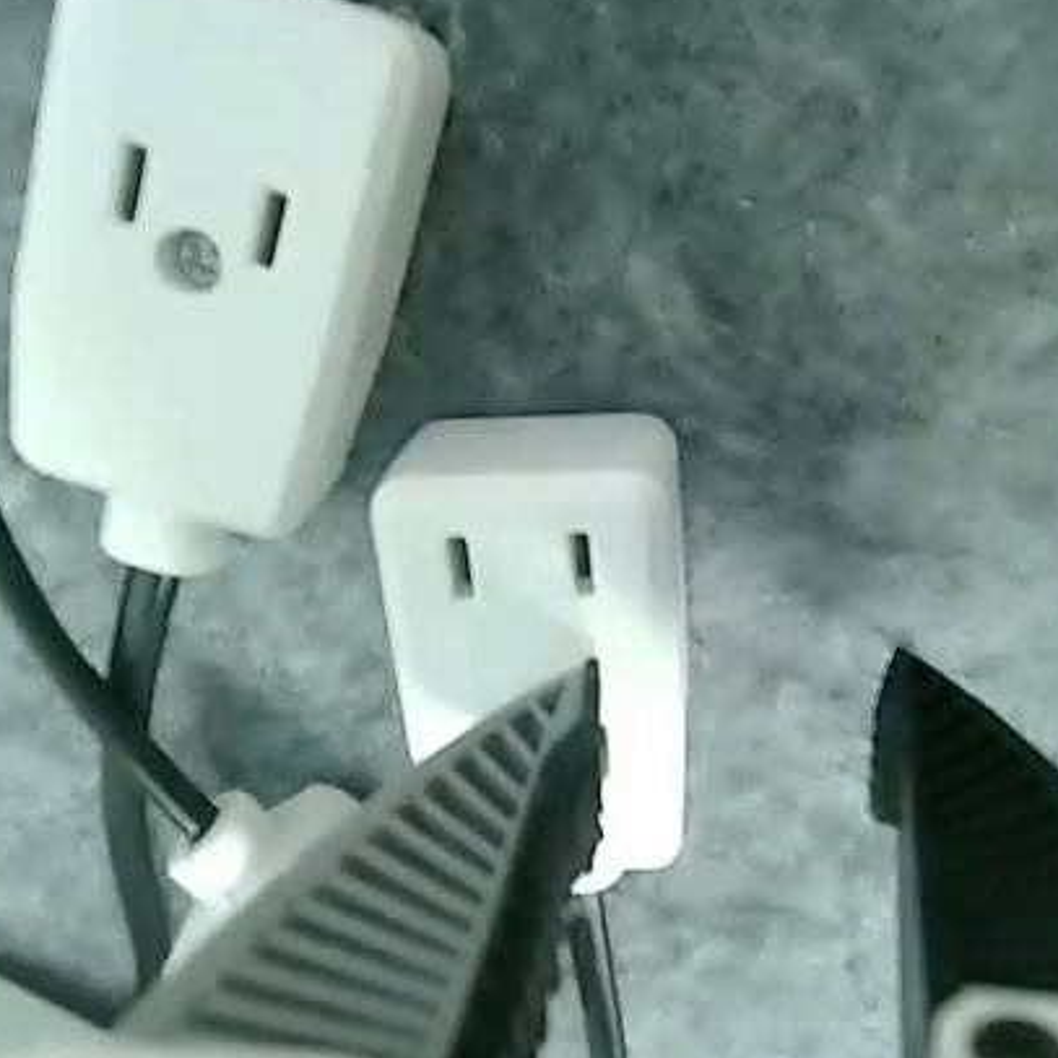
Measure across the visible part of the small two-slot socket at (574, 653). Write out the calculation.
Physical size ≈ 3.2 cm
Edge pixels: (393, 663), (687, 647)
Size in pixels = √((687 - 393)² + (663 - 647)²) = 294 px
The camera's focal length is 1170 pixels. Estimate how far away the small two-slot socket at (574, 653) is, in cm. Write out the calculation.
Distance = focal length × physical size / size in pixels = 1170 × 3.2 / 294 = 12.7 cm
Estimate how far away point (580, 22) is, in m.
0.118
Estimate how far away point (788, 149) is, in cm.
12.2
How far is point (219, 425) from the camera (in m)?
0.116
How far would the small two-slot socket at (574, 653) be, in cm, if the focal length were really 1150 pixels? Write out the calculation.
Distance = focal length × physical size / size in pixels = 1150 × 3.2 / 294 = 12.5 cm
